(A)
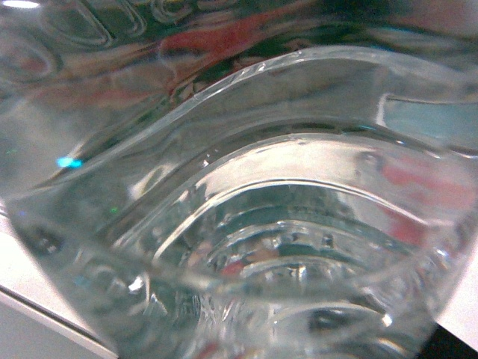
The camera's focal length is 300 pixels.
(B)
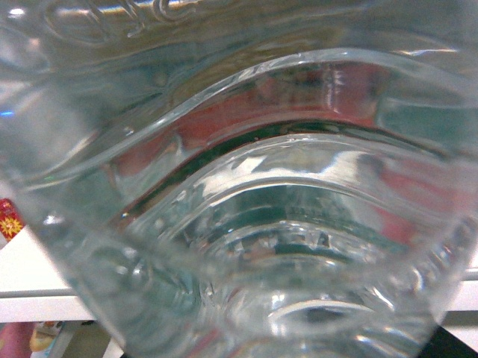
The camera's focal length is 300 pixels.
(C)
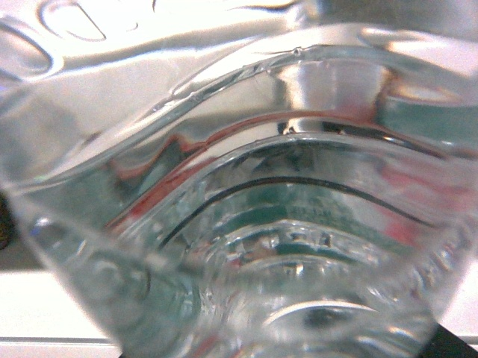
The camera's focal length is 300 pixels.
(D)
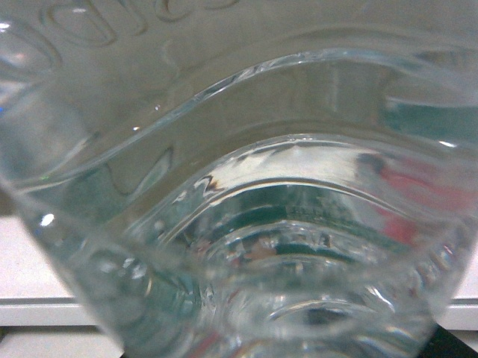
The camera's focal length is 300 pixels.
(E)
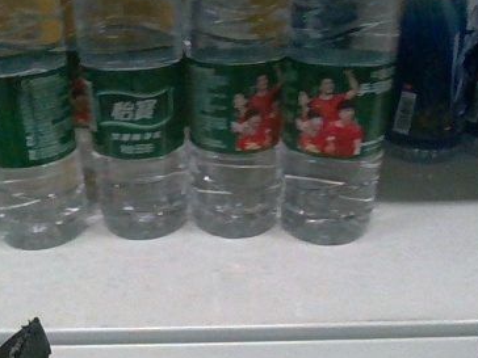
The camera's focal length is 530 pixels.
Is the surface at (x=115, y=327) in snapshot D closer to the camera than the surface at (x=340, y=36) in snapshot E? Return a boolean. True
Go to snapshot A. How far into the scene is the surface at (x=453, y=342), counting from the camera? 6.9 cm.
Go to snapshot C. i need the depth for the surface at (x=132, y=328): 15.2 cm.
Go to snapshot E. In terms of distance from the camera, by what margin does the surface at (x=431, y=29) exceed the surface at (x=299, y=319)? 15.7 cm.
